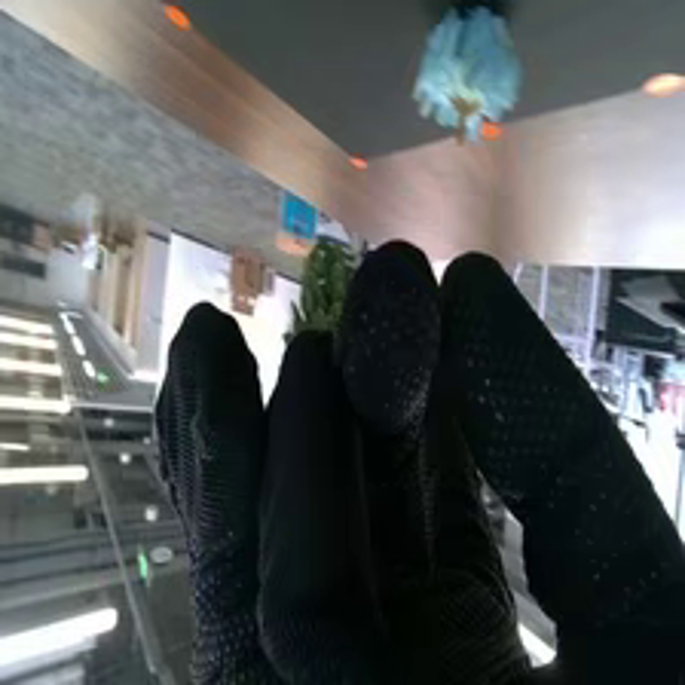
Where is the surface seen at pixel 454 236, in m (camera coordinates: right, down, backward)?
(0.137, -0.073, -0.436)

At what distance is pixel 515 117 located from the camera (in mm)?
214

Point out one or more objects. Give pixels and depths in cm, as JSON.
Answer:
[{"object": "leafy green sprig", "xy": [325, 285], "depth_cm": 223.9}, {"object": "blue flower", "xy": [469, 71], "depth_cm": 15.5}]

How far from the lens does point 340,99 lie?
238 mm

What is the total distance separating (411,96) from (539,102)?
7.4 centimetres

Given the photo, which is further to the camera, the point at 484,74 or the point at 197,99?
the point at 197,99

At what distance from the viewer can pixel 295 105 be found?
0.840 ft

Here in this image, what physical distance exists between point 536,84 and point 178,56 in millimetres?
227

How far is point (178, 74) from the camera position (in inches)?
9.99

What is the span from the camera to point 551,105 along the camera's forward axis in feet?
0.65

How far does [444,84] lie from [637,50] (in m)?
0.09

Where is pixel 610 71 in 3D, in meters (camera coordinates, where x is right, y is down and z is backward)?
(0.131, -0.075, -0.169)

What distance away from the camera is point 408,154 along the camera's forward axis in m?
0.28

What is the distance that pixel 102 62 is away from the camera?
0.26m

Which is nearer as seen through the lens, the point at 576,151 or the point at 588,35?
the point at 588,35

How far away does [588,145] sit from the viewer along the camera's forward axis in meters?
0.22

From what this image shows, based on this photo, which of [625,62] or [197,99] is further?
[197,99]

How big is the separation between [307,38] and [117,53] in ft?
0.50
